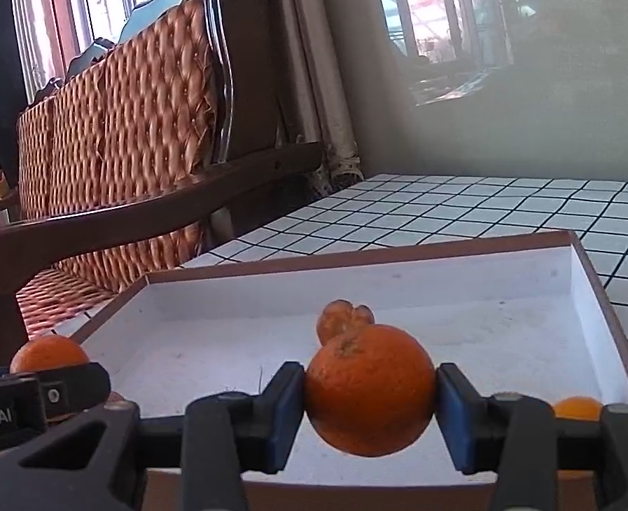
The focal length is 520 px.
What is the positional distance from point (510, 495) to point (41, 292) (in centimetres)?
135.6

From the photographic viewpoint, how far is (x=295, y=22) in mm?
778

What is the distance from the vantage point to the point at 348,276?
14.55 inches

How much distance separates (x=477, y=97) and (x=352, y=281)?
0.420 metres

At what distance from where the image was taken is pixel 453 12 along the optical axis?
63.8cm

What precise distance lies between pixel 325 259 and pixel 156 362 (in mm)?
148

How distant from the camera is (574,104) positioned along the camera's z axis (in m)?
0.563

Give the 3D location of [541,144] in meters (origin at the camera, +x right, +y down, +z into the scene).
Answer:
(0.290, -0.144, 0.618)

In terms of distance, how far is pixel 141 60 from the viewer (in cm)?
92.0

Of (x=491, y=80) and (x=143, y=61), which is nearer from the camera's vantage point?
(x=491, y=80)

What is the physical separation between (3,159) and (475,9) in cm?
219.5

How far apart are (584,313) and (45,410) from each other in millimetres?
280

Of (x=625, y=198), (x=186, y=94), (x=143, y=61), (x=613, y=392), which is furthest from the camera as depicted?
(x=143, y=61)

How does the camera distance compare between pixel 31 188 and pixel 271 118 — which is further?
pixel 31 188

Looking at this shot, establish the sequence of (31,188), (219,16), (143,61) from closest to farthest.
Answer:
(219,16)
(143,61)
(31,188)

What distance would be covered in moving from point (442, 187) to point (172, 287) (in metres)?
0.382

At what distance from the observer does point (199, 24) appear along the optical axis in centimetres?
75.7

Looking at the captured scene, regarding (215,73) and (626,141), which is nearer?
(626,141)

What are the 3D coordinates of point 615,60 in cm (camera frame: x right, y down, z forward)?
(34.4, -22.8, 50.3)

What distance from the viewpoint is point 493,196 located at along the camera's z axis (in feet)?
1.870

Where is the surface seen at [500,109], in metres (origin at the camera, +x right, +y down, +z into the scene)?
(0.244, -0.195, 0.645)

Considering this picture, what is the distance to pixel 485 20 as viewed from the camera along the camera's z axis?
608 mm

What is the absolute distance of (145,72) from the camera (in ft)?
2.979
